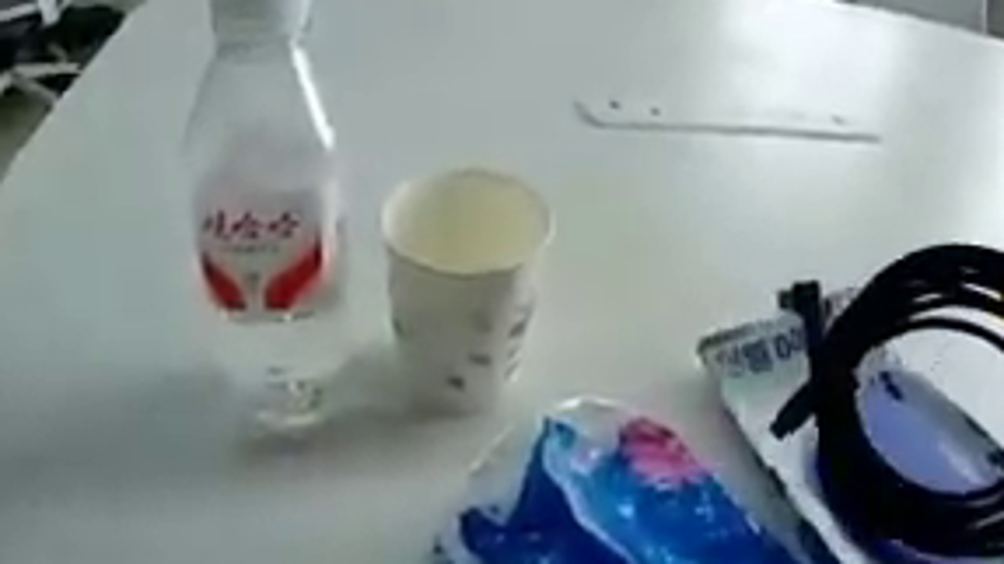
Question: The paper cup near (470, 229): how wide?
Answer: 5.6 cm

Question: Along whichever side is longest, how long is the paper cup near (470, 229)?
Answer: 10.0 cm

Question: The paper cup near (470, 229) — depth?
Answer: 31.0 cm

